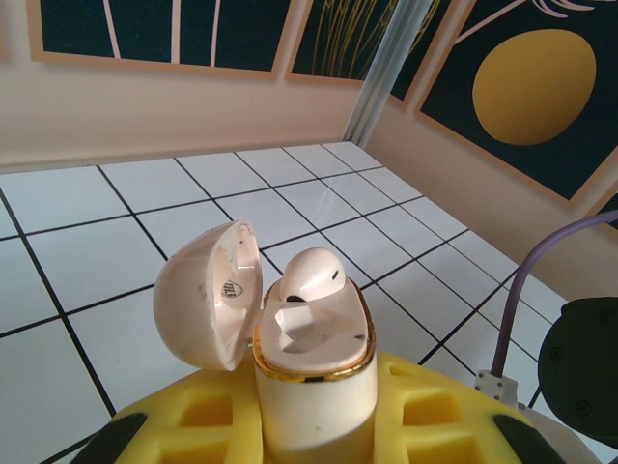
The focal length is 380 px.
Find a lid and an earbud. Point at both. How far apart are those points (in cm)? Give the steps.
Lid: at (207, 300), depth: about 5.9 cm
Earbud: at (314, 275), depth: about 8.5 cm
Difference in the image plane: about 1.7 cm
Depth difference = 8.5 - 5.9 = 2.6 cm
Distance = sqrt(difference in the image plane^2 + depth difference^2) = sqrt(1.7^2 + 2.6^2) = 3.1 cm
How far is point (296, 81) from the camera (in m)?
0.65
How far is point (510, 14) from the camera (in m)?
0.61
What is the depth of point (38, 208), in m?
0.37
